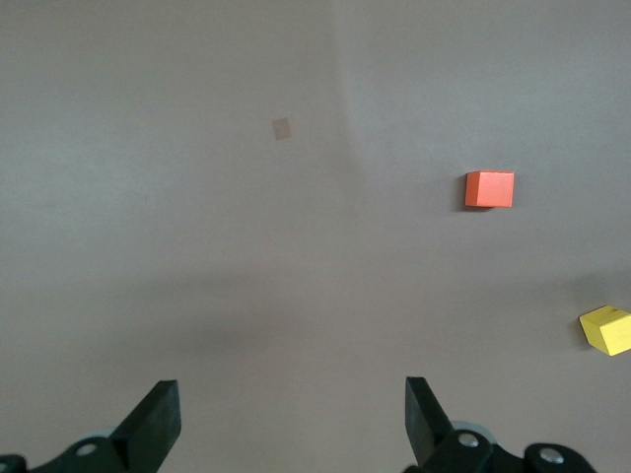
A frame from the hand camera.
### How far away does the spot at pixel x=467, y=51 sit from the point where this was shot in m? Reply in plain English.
Approximately 0.547 meters.

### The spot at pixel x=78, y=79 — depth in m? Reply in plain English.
Somewhere near 0.562 meters.

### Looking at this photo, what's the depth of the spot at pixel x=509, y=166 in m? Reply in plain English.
I'd say 0.565 meters.

